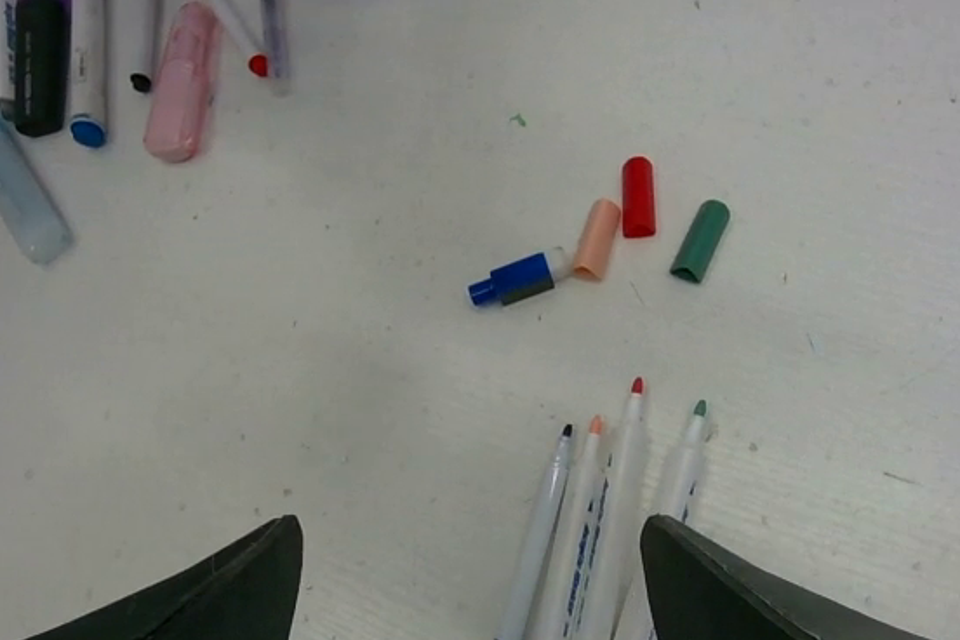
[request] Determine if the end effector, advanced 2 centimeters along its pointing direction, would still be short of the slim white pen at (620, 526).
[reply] yep
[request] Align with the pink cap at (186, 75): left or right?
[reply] In this image, the pink cap at (186, 75) sits on the gripper's left.
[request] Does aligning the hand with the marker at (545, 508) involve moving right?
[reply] yep
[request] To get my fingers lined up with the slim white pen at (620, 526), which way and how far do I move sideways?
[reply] Measured sideways from the fingers, the position of the slim white pen at (620, 526) is 5.3 centimeters right.
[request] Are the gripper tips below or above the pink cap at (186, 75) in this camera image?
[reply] In the camera image, the gripper tips are below the pink cap at (186, 75).
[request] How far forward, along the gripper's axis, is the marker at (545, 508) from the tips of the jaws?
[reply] Measured along the approach axis, the fingertips are short of the marker at (545, 508) by 5.8 centimeters.
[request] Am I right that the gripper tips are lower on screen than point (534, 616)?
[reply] Nope.
